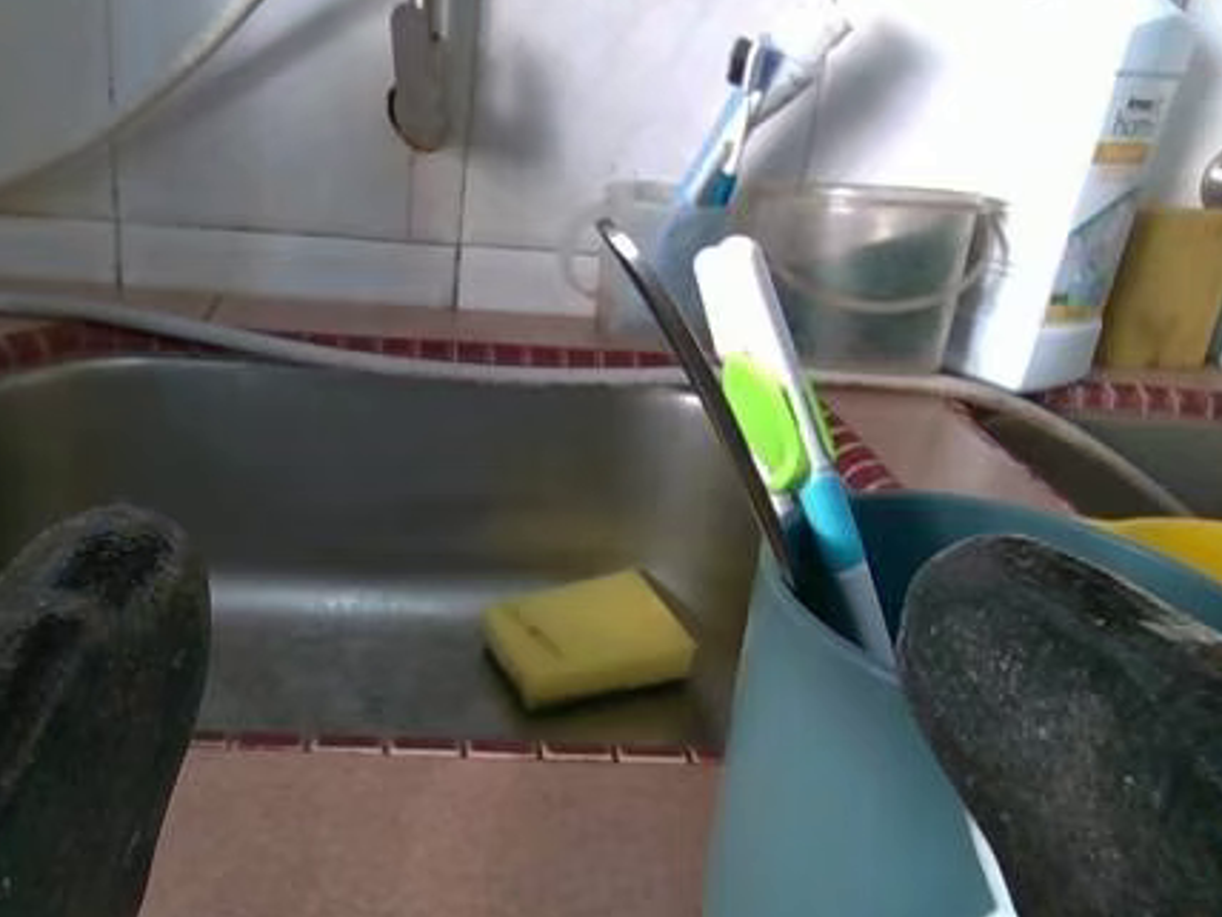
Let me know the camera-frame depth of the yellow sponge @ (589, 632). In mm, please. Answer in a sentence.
From where the picture was taken, the yellow sponge @ (589, 632) is about 590 millimeters away.
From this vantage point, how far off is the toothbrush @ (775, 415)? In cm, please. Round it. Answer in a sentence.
Relative to the camera, the toothbrush @ (775, 415) sits at a depth of 20 centimeters.
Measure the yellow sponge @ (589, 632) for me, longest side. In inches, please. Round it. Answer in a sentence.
In the real world, the longest dimension of the yellow sponge @ (589, 632) is about 4 inches.
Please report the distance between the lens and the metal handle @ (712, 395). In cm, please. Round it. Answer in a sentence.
The camera is separated from the metal handle @ (712, 395) by 21 centimeters.
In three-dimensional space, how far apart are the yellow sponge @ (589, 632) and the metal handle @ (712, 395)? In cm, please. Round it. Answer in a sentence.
From the yellow sponge @ (589, 632) to the metal handle @ (712, 395) it is 40 centimeters.
